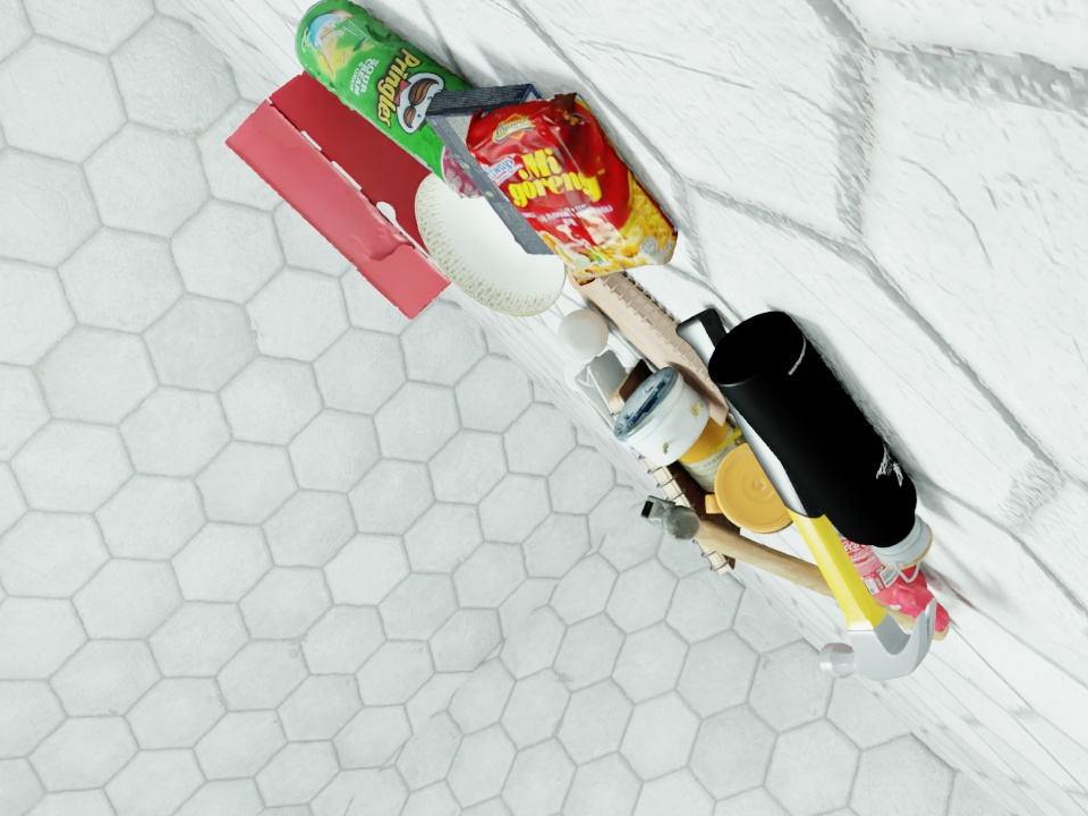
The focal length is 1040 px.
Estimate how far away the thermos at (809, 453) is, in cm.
68.7
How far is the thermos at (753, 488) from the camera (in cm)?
97.3
